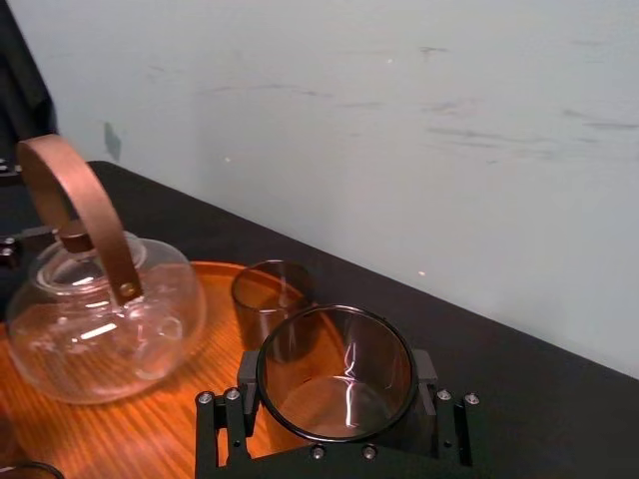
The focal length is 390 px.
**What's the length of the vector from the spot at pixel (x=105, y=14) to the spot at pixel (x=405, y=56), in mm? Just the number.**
512

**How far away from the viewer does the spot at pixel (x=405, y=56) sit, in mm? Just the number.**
329

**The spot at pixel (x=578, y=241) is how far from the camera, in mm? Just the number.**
306

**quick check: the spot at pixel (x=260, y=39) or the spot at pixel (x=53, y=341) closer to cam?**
spot at pixel (x=53, y=341)

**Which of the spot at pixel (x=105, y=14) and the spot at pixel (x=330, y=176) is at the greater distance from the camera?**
spot at pixel (x=105, y=14)

